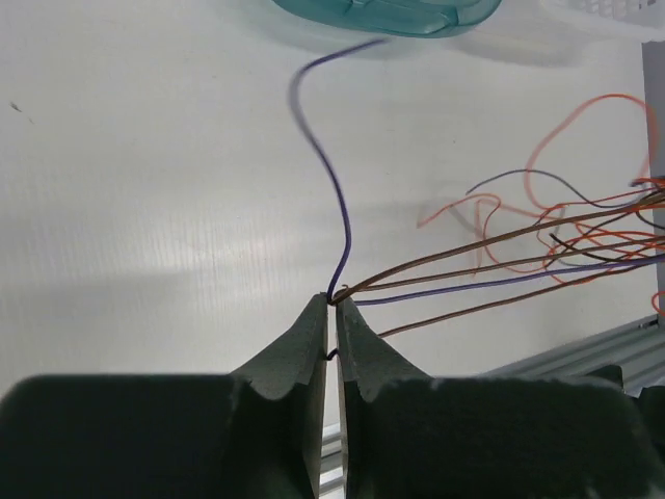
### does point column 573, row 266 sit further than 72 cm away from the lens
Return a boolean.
False

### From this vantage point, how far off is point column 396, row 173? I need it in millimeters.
399

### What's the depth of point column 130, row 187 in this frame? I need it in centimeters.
29.6

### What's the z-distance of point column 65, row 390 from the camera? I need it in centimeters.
3.3

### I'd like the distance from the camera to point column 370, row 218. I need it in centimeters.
38.6

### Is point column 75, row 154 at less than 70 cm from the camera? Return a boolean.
True

